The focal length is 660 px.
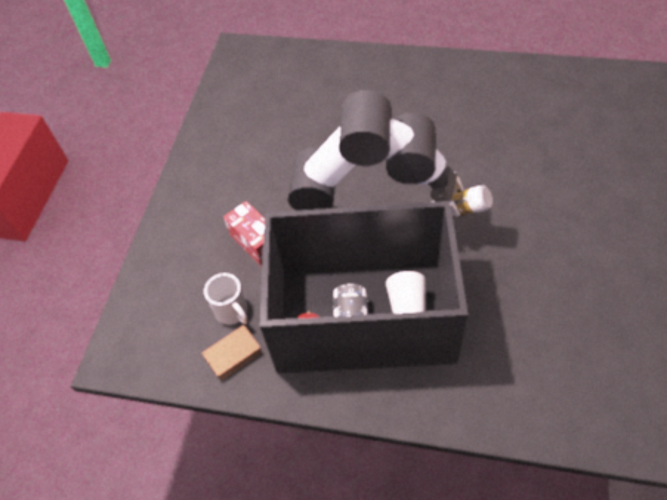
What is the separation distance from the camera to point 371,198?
1.63m

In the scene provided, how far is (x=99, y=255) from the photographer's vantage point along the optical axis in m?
2.63

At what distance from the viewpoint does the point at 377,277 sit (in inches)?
59.07

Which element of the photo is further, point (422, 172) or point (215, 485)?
point (215, 485)

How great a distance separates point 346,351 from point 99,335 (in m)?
0.57

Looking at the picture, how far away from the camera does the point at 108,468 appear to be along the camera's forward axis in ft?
7.08

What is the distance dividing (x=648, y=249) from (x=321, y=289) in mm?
748

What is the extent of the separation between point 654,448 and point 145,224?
1.23 metres

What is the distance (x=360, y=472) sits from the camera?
2096 mm

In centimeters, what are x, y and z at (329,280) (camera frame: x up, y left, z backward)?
(-6.9, 1.0, -150.5)

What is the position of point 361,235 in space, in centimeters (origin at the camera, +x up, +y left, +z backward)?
(3.0, -6.0, -140.9)

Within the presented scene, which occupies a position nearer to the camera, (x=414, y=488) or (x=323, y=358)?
(x=323, y=358)

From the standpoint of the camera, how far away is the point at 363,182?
165.9 cm

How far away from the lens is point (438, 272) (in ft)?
4.91

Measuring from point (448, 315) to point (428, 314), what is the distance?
3.7 centimetres

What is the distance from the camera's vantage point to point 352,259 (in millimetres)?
1487

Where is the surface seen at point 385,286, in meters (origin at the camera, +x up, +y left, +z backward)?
(-0.082, -0.117, -1.486)

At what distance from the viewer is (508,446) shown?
1.28 m

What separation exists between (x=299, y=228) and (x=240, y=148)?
0.47m

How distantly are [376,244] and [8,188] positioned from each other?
1760 mm
